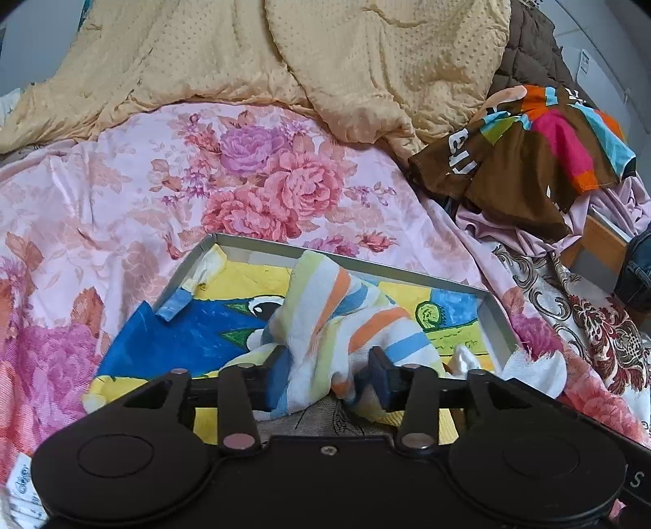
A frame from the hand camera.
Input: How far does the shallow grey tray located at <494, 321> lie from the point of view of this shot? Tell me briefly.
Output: Roughly 333 mm from the viewpoint.
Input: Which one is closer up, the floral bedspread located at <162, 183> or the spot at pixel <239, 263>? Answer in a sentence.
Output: The spot at pixel <239, 263> is the nearer one.
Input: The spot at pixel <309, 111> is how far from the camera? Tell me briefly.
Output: Looks like 550 mm.
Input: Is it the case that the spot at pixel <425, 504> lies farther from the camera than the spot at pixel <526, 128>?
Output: No
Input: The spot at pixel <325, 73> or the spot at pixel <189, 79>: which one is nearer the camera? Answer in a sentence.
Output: That's the spot at pixel <189, 79>.
